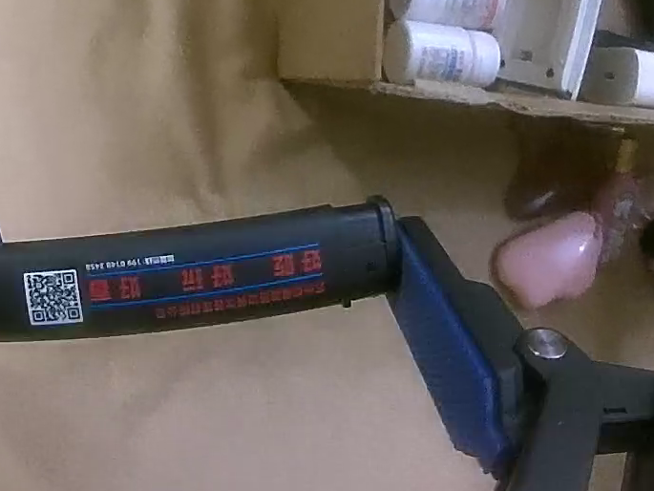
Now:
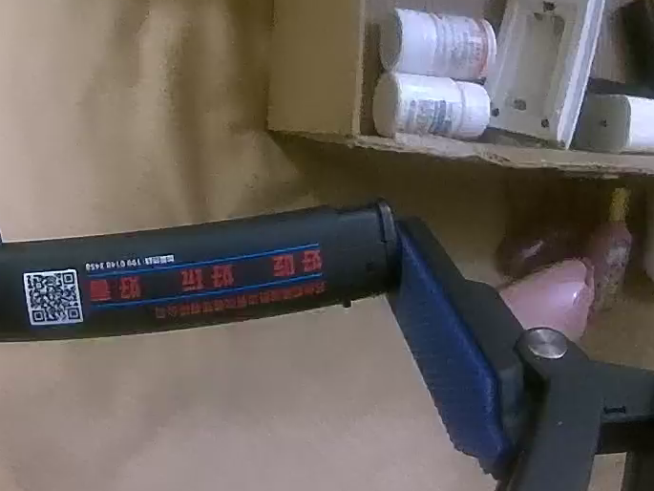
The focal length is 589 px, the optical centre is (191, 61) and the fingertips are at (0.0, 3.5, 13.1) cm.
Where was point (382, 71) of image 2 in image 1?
[392, 19]
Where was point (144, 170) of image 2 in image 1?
[155, 121]
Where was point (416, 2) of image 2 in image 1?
out of view
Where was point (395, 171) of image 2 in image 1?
[413, 117]
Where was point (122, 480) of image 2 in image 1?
[128, 458]
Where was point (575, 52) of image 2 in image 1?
[578, 3]
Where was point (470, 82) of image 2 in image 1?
[480, 31]
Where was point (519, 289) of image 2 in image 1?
[528, 239]
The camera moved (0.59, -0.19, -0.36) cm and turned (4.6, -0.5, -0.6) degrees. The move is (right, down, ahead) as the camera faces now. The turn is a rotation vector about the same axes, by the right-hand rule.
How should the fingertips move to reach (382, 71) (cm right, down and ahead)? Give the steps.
In image 1: (392, 19)
Lens distortion: too large to triangulate
Depth by eye ≈ 25.1 cm
Right of the camera ≈ 8.5 cm
Down from the camera ≈ 0.4 cm
From the fingertips = (right, down, depth) - fingertips = (8.5, 0.4, 25.1) - (0.0, 3.5, 13.1) = (8.5, -3.1, 12.0) cm
If I closed now, would that point be between the fingertips? no
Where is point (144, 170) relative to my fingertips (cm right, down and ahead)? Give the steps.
In image 1: (155, 121)
Lens distortion: small
Corrected for the turn = (155, 121) rotated by (-4.6, 0.5, 0.6) degrees = (159, 169)
Parallax in x = 159 - 144 = 15 px
Pixels from centre = 159 - 191 = -32 px
Depth = (focal length · move right - pixels from centre · move ahead) / parallax = (589 · 0.59 - (-32) · (-0.36)) / 15 = (347.51 - 11.52) / 15 = 335.99 / 15 = 22.4 cm
Right of the camera = (x - centre x) · depth / focal length = (144 - 191) · 22.4 / 589 = -1.8 cm
Down from the camera = (y - centre y) · depth / focal length = (170 - 61) · 22.4 / 589 = 4.1 cm
From the fingertips = (right, down, depth) - fingertips = (-1.8, 4.1, 22.4) - (0.0, 3.5, 13.1) = (-1.8, 0.6, 9.3) cm
If I closed now, would that point be between the fingertips? no
